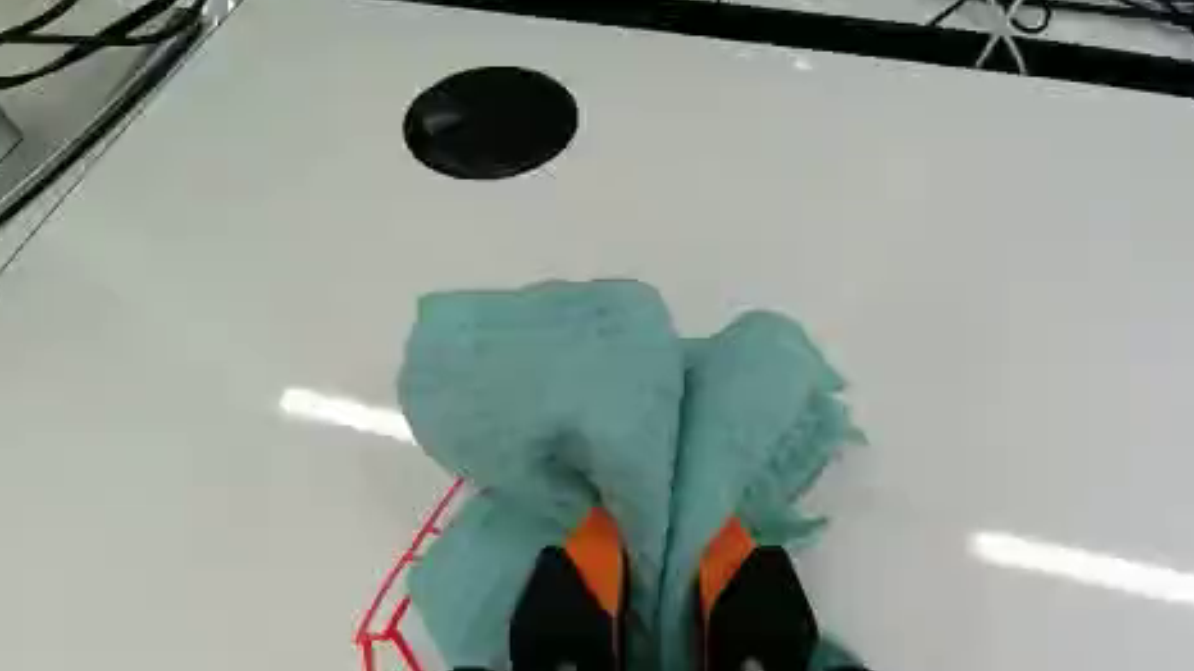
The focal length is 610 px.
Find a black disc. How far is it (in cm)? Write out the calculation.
Location: (493, 121)
Edges: (406, 122), (577, 122)
Size in the image = 577 - 406 = 171 px
Physical size ~ 8.5 cm
Depth = focal length * physical size / size in the image = 610 * 8.5 / 171 = 30.3 cm
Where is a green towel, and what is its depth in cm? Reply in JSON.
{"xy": [562, 393], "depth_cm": 15.3}
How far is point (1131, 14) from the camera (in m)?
0.355
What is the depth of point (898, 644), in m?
0.188
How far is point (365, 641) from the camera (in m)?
0.183
